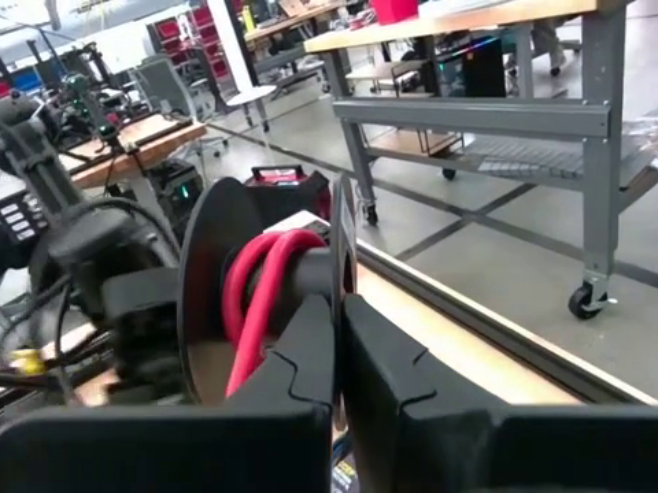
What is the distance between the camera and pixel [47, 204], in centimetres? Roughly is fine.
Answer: 40
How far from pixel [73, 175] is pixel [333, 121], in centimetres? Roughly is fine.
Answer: 295
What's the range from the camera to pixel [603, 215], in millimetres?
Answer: 1357
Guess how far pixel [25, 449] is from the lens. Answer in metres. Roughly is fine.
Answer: 0.03
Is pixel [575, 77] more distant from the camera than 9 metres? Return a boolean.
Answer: false
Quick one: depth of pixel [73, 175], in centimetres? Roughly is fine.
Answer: 190
